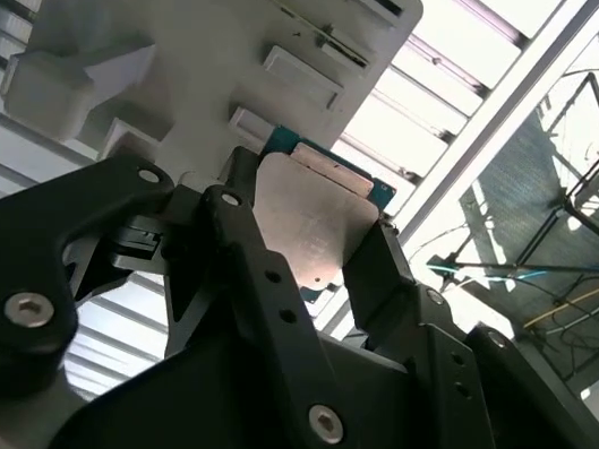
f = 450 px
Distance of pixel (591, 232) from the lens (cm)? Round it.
134 cm.
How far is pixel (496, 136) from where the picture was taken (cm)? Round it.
34 cm.
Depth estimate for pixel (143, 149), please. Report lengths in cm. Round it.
33 cm.
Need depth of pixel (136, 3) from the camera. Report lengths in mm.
287 mm.
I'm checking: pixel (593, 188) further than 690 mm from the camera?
Yes.
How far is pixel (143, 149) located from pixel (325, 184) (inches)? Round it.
9 in.
